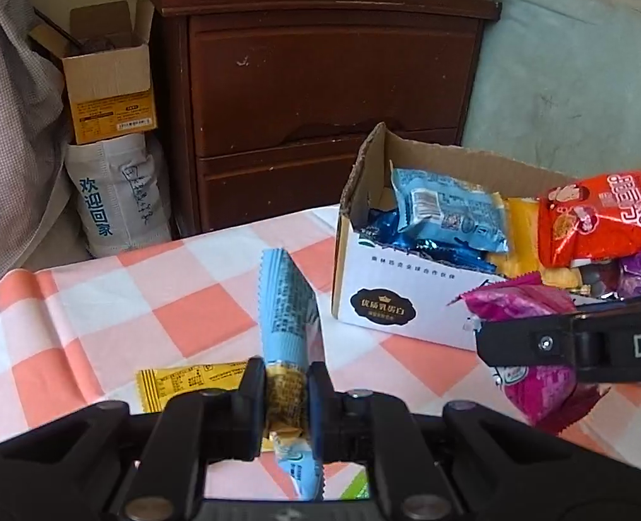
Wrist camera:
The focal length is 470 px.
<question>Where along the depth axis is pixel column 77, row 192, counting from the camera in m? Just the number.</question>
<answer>0.690</answer>
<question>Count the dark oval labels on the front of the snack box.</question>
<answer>one</answer>
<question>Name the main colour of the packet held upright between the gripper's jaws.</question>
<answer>light blue</answer>
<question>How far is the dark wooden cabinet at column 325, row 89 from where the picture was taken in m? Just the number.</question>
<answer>0.589</answer>
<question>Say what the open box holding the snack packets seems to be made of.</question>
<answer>cardboard</answer>
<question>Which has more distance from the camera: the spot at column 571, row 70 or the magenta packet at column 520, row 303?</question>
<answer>spot at column 571, row 70</answer>
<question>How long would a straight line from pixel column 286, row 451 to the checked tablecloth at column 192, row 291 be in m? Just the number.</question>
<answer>0.214</answer>
